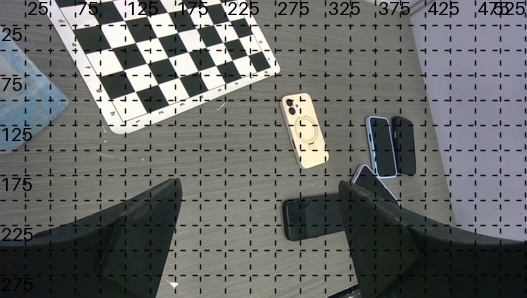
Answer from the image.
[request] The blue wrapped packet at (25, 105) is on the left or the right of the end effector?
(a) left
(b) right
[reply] a
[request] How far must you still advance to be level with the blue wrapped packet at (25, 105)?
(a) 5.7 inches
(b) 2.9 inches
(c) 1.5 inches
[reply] a
